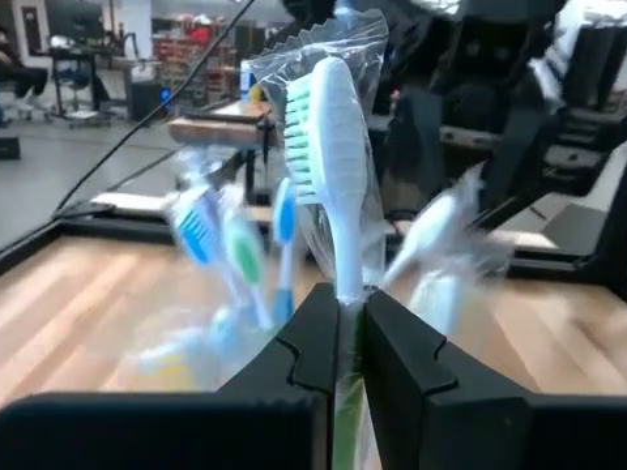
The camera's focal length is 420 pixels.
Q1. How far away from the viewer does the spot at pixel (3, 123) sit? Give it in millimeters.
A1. 4115 mm from the camera.

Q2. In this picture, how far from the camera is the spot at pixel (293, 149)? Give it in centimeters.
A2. It's 10.5 cm away.

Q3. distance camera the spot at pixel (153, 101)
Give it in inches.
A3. Roughly 188.4 in.

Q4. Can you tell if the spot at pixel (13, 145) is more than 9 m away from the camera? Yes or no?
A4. no

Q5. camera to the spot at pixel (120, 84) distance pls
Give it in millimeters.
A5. The spot at pixel (120, 84) sits about 4676 mm away.

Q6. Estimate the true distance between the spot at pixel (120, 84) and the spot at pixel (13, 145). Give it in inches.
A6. I'd say 55.1 in.

